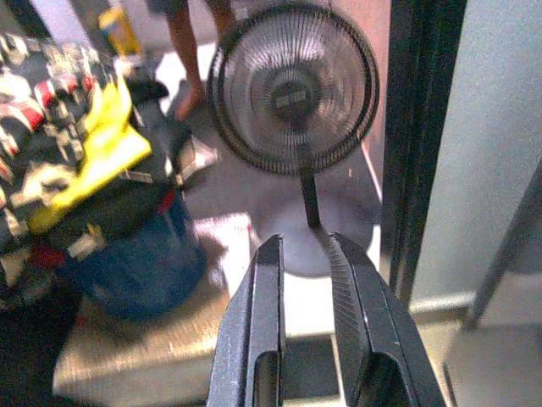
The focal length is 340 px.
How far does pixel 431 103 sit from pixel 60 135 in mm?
497

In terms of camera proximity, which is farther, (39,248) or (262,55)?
(262,55)

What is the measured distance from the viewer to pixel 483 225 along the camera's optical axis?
0.652 metres

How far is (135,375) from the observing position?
2.473ft

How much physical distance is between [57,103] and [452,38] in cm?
49.7

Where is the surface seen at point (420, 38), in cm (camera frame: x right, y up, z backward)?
(19.2, 20.5, -43.9)

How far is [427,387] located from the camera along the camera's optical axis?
60mm

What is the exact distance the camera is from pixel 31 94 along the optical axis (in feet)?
1.368

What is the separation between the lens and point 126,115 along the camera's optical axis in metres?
0.500

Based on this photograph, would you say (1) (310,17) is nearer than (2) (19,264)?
No

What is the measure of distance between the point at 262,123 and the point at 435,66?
1.168 ft

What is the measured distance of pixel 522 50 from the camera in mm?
424

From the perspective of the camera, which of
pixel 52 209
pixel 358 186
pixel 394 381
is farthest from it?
pixel 358 186

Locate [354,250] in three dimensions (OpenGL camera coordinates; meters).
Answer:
(0.022, -0.014, -0.092)

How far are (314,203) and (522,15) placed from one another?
0.619 metres

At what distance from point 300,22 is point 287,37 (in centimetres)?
3.5

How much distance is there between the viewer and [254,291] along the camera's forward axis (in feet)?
0.260

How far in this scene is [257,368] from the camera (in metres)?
0.066

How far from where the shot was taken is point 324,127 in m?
0.712

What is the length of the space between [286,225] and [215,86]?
1.499ft

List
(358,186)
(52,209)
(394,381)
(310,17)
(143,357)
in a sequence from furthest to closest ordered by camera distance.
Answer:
(358,186)
(143,357)
(310,17)
(52,209)
(394,381)

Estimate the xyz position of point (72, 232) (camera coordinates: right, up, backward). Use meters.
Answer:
(-0.272, -0.046, -0.473)

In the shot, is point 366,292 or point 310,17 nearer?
point 366,292
